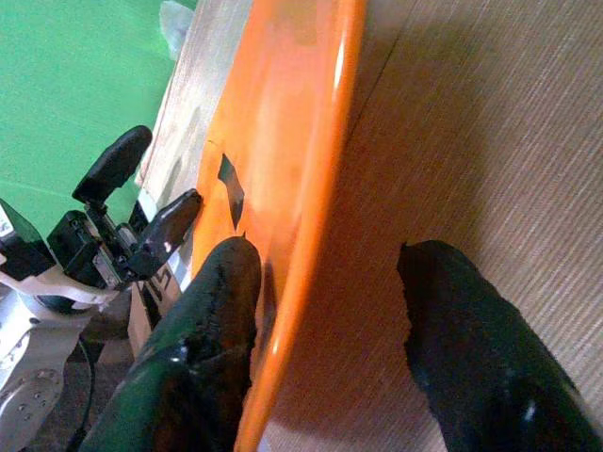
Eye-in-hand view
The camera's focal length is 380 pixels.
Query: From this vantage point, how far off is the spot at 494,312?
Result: 67 mm.
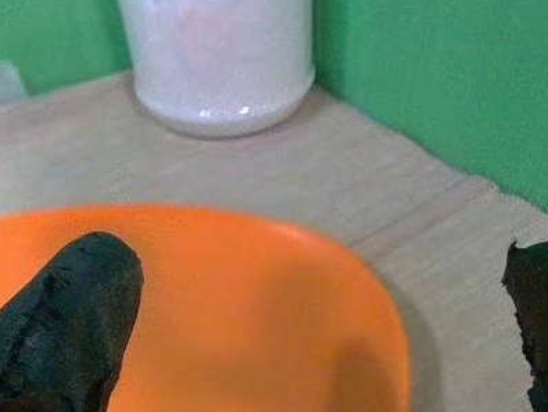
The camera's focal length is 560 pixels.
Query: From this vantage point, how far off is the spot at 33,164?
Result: 318 mm.
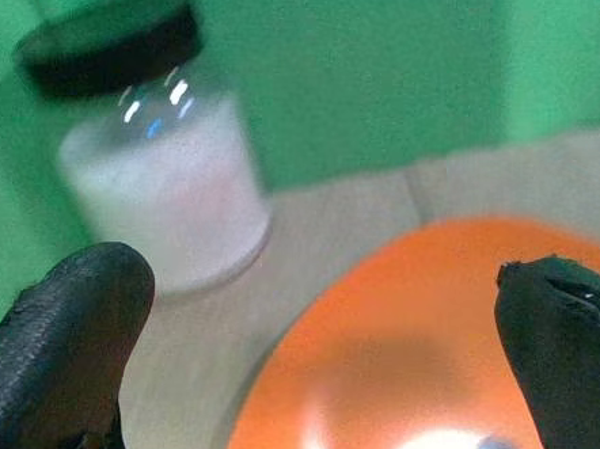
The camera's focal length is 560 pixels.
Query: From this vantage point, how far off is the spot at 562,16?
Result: 343 mm.
